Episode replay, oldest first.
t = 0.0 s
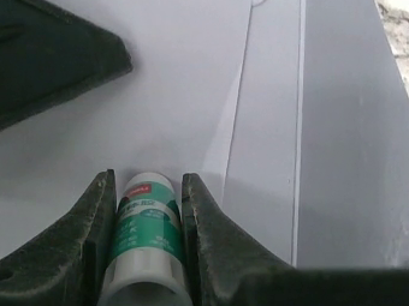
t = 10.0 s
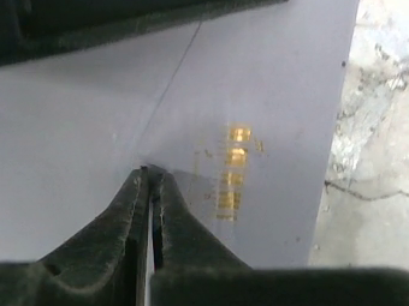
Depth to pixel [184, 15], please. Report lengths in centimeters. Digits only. 10.0
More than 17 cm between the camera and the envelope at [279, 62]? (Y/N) N.
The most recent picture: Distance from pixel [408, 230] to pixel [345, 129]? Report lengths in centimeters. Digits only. 3.9
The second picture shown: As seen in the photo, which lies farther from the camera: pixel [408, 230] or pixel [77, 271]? pixel [408, 230]
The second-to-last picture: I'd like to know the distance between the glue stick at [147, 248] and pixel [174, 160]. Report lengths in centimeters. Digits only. 6.2
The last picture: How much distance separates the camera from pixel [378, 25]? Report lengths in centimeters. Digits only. 13.1
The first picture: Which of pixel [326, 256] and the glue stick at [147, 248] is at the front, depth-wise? glue stick at [147, 248]
